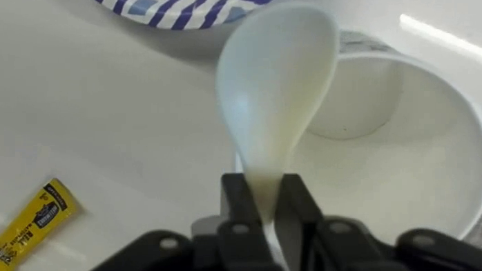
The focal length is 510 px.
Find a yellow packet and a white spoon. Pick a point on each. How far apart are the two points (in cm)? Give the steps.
Yellow packet: pixel (51, 207), depth ~ 35.7 cm
White spoon: pixel (278, 58), depth ~ 14.7 cm
Gap across the image ~ 13.6 cm
Depth gap = 35.7 - 14.7 = 21.0 cm
Distance = sqrt(gap across the image**2 + depth gap**2) = sqrt(13.6**2 + 21.0**2) = 25.0 cm
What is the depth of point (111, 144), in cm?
33.2
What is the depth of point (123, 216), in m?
0.353
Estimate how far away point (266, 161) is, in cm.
15.5
